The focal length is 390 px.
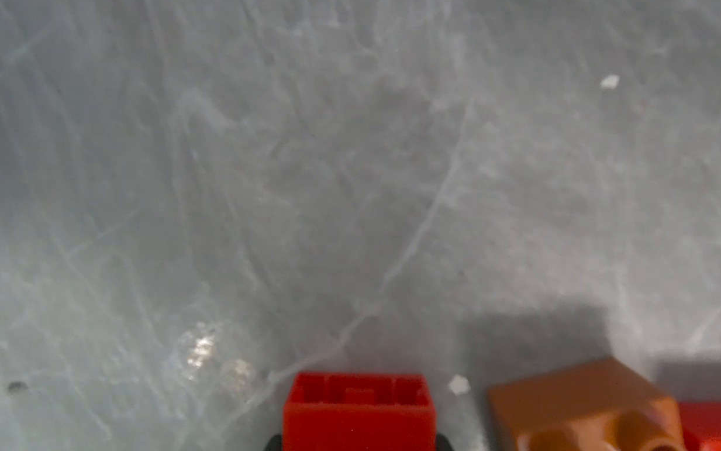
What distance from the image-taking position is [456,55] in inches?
3.45

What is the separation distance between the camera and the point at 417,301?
0.092 metres

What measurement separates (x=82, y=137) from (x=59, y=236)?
0.023 metres

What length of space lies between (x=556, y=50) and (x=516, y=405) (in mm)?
74

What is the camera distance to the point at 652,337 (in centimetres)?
9.1

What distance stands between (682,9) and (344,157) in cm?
8.0

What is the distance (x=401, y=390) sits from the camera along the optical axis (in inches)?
3.48

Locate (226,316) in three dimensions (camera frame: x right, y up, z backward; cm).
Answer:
(-3.2, -2.0, -9.4)

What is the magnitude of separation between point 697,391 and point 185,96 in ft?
0.446

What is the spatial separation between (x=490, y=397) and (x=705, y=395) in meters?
0.052

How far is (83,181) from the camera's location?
92 millimetres

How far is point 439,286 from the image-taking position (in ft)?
0.300

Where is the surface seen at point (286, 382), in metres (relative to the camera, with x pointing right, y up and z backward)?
(-0.018, -0.036, -0.094)

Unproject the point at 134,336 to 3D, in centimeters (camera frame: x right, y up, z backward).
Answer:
(-5.4, -2.5, -9.5)

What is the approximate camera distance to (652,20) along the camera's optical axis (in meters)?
0.086

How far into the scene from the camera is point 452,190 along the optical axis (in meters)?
0.090

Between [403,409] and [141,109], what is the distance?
84 millimetres

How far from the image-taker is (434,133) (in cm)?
8.9
